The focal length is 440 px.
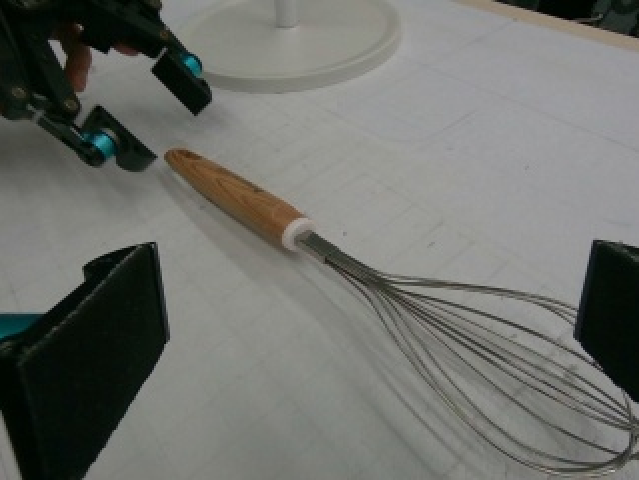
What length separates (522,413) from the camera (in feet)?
0.515

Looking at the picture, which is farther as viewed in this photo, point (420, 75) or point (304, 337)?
point (420, 75)

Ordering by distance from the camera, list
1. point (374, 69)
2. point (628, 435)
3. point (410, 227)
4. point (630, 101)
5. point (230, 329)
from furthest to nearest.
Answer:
1. point (374, 69)
2. point (630, 101)
3. point (410, 227)
4. point (230, 329)
5. point (628, 435)

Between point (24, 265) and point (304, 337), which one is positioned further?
point (24, 265)

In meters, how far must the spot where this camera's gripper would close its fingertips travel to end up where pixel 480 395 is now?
0.089

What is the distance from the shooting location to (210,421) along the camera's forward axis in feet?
0.537

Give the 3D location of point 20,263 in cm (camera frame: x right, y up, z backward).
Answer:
(-15.7, -1.2, -22.8)

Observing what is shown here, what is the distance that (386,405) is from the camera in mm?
163

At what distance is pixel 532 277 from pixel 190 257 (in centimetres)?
16.6

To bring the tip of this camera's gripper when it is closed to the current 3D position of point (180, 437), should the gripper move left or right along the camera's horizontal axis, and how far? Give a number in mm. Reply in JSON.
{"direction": "left", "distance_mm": 61}

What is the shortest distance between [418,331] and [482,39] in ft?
1.007

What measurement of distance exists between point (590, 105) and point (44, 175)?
0.368 meters

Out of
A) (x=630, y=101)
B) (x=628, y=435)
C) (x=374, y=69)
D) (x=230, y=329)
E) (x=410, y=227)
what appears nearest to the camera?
(x=628, y=435)

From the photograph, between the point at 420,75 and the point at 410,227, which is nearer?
the point at 410,227

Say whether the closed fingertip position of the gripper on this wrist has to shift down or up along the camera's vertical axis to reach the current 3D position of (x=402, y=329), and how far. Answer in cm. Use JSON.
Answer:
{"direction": "down", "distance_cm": 3.1}

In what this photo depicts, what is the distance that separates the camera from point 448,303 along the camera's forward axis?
0.630 ft

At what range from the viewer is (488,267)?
0.204 metres

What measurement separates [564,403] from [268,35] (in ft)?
1.184

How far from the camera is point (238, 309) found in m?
0.198

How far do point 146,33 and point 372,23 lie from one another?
21.1 centimetres

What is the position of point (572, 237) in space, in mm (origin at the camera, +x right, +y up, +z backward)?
(125, 1, -213)

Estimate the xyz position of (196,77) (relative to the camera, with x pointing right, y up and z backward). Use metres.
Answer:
(-0.080, 0.106, -0.282)

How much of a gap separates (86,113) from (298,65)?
16.8cm

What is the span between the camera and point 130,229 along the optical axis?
240 millimetres

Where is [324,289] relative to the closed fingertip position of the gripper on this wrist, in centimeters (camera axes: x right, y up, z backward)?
(-0.7, -1.6, -9.0)

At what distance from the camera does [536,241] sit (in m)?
0.213

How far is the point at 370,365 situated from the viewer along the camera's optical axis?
175 millimetres
